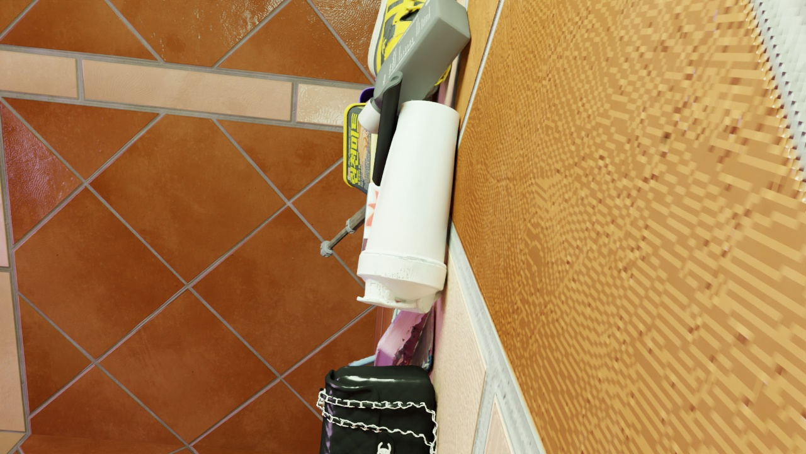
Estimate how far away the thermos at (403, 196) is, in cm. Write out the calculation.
Edges: (427, 100), (394, 309)
Physical span across the line of sight ≈ 22.9 cm
Span in the image = √((427 − 394)² + (309 − 100)²) = 212 px
Focal length ≈ 580 px
Depth = focal length × physical span / span in the image = 580 × 22.9 / 212 = 62.7 cm
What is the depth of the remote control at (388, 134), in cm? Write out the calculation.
Edges: (394, 75), (380, 183)
Physical span across the line of sight ≈ 12.4 cm
Span in the image = √((394 − 380)² + (183 − 75)²) = 109 px
Depth = focal length × physical span / span in the image = 580 × 12.4 / 109 = 66.0 cm
